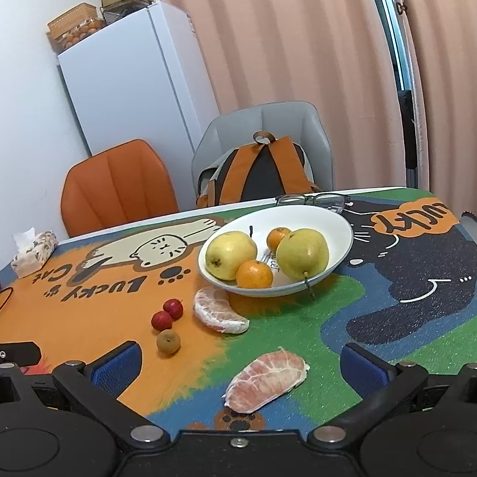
Q: Please work out how wide the yellow pear at (303, 252) is. Give it in cm.
A: 6.0 cm
Q: Camera distance of the yellow pear at (303, 252) (cm)?
A: 33.1 cm
Q: Distance between the peeled pomelo segment at (275, 373) and the white bowl at (293, 217) please
Give it in cm.
A: 27.4 cm
